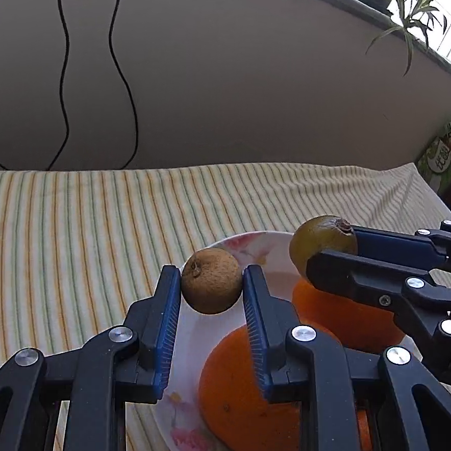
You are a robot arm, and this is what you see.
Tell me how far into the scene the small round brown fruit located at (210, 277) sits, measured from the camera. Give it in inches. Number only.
4

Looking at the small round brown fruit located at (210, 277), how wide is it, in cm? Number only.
2

